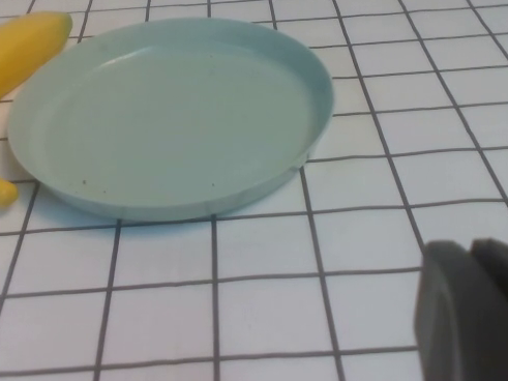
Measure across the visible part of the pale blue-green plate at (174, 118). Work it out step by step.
Physical span ≈ 18.0 cm
Edges: (9, 119), (328, 119)
Span in pixels = 328 - 9 = 319 px
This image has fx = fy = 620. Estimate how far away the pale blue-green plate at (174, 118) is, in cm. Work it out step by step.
Depth = focal length * physical span / span in pixels = 620 * 18.0 / 319 = 35.0 cm
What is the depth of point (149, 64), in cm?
41.7
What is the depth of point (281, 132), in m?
0.358
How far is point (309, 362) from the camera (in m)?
0.251
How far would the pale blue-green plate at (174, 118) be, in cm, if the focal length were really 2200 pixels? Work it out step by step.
Depth = focal length * physical span / span in pixels = 2200 * 18.0 / 319 = 124.1 cm
